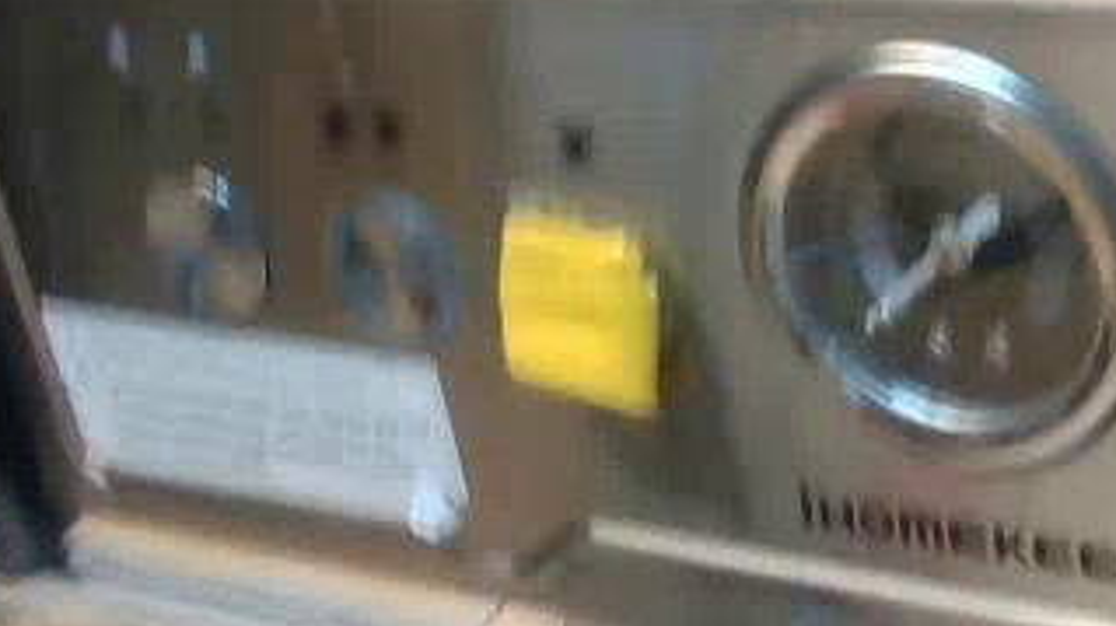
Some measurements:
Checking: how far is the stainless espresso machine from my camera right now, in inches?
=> I'd say 8.5 inches.
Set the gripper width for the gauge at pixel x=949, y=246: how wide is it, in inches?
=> The gauge at pixel x=949, y=246: about 1.9 inches.
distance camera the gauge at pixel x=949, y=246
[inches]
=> 9.1 inches.
